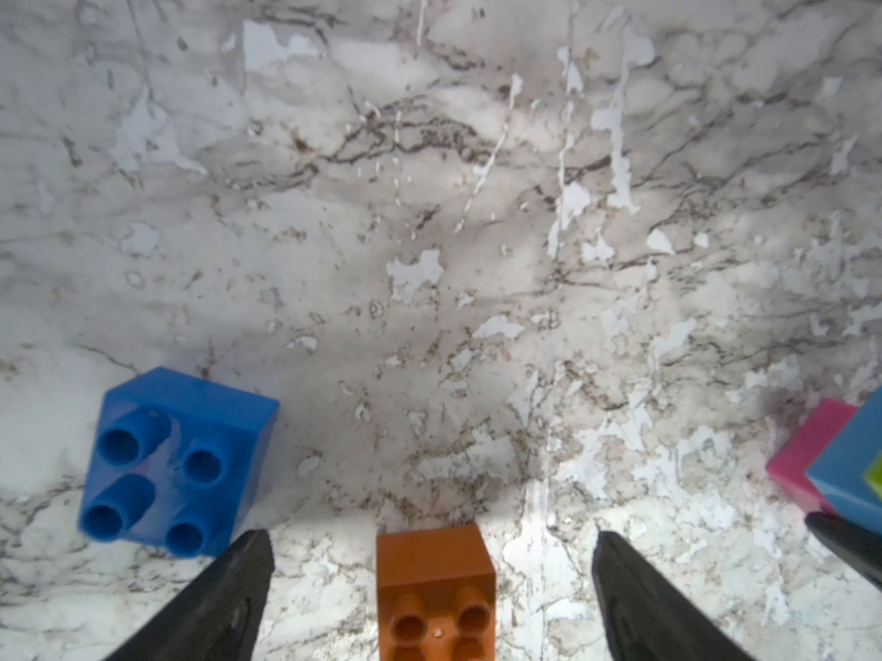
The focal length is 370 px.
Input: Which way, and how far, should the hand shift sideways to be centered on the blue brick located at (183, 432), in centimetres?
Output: 6 centimetres to the left
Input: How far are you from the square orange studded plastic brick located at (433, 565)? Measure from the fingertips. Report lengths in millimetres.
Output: Approximately 7 millimetres
